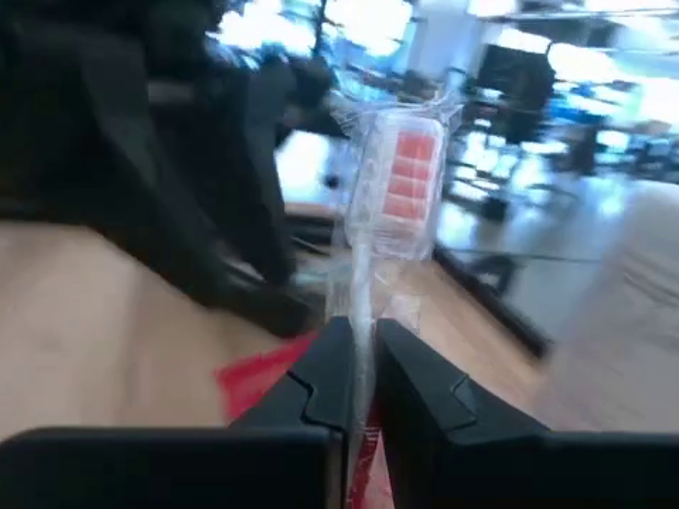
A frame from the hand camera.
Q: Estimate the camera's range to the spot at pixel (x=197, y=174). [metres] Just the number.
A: 0.18
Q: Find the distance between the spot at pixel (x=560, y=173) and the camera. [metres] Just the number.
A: 4.05
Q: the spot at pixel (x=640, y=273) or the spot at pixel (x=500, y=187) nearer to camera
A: spot at pixel (x=640, y=273)
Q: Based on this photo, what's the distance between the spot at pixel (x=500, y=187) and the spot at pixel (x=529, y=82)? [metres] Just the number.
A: 0.90
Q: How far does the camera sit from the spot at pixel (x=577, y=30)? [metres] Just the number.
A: 4.01
